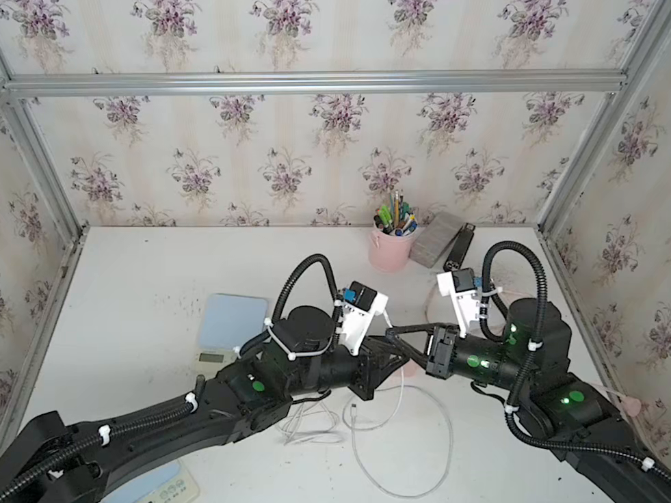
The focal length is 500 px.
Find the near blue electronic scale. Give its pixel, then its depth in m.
(152, 500), 0.803 m
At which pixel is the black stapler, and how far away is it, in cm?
(463, 238), 118.8 cm
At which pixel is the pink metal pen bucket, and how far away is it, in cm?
(389, 253), 111.0 cm
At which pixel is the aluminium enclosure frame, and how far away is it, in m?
(7, 89), 0.931 m
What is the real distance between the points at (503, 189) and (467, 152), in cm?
14.9
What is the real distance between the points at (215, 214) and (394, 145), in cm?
45.3
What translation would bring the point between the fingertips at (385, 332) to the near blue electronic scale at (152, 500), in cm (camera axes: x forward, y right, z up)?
8.8, -35.9, -28.0
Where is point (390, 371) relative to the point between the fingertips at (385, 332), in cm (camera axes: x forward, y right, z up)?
-2.0, 0.4, -5.2
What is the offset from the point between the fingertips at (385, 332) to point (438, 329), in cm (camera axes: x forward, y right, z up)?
-5.8, 6.0, 1.0
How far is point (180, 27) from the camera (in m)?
0.909
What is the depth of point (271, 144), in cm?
109.7
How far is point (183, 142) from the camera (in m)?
1.084
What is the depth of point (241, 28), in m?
0.915
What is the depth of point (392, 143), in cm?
110.0
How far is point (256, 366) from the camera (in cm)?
63.1
